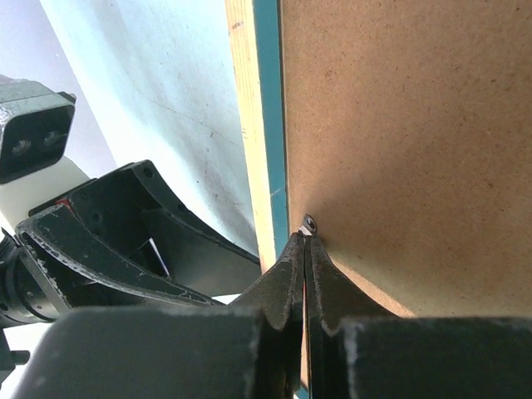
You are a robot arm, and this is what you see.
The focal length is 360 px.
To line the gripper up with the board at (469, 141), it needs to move 0.04 meters right.
